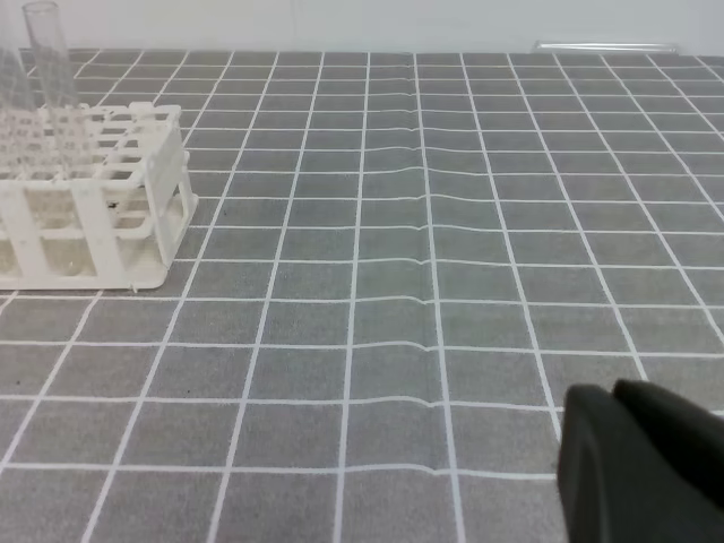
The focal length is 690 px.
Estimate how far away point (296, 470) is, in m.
0.287
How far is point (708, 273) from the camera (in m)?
0.397
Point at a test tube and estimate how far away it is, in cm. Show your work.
Location: (53, 68)
Edge pixels: (44, 92), (73, 85)
Size in the image = sqrt((73 - 44)^2 + (92 - 85)^2) = 30 px
True size ≈ 1.6 cm
Depth = focal length * true size / size in the image = 690 * 1.6 / 30 = 36.8 cm
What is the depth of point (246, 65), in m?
0.702
